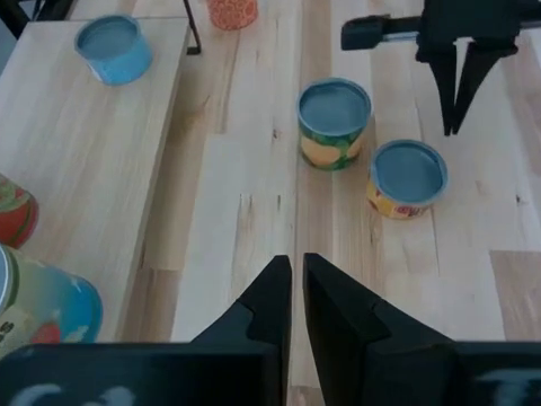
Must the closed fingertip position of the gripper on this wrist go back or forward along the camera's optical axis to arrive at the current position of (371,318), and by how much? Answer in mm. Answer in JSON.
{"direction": "back", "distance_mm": 43}

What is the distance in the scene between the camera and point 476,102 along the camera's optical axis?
38.5 centimetres

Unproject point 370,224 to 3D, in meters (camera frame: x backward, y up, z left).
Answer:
(-0.332, -0.020, -0.090)

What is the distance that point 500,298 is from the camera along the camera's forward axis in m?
0.30

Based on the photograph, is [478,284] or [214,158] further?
[214,158]

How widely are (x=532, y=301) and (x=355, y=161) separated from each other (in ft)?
0.61

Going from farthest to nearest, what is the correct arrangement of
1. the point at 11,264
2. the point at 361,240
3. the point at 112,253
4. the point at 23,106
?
the point at 23,106 → the point at 361,240 → the point at 112,253 → the point at 11,264

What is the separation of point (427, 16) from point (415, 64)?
0.16 meters

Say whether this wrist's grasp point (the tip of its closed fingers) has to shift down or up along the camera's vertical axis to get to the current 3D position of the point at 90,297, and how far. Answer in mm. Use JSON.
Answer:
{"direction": "down", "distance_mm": 48}

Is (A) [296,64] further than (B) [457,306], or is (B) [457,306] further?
(A) [296,64]

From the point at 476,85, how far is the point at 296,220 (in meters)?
0.18

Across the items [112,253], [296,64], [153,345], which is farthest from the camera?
[296,64]

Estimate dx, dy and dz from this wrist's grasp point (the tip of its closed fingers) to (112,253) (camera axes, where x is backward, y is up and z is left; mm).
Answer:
(-177, -20, 134)

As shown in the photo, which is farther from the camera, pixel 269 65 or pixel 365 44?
pixel 269 65

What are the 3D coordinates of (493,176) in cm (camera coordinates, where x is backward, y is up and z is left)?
(-34.6, 2.5, -20.9)

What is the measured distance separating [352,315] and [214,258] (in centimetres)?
27.0

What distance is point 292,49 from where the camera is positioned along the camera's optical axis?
43.8 cm

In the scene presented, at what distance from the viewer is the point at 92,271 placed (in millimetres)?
281

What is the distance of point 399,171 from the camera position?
1.059ft

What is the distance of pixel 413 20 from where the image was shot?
29.1 cm

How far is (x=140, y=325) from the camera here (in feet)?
1.00

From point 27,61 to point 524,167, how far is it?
0.52 meters

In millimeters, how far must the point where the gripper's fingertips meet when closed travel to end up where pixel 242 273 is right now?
217

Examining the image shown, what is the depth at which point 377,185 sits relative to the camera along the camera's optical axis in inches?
12.45

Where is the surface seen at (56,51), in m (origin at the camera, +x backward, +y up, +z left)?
(-0.397, 0.168, 0.237)

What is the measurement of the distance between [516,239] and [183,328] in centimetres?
29.5

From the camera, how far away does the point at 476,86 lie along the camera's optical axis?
29.1 centimetres
